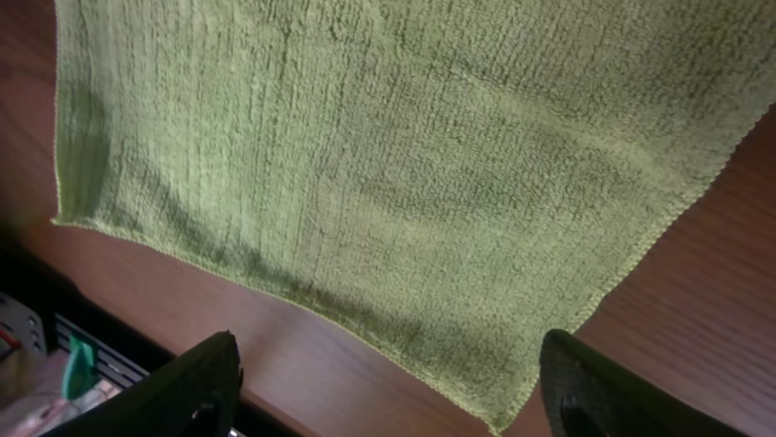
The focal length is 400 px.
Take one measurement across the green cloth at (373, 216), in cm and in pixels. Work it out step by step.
Real size ≈ 30.6 cm
Edge pixels: (57, 216), (675, 216)
Apparent size = 675 − 57 = 618 px
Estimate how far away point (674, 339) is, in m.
0.174
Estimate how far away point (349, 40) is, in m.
0.164
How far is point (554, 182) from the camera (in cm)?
16.3
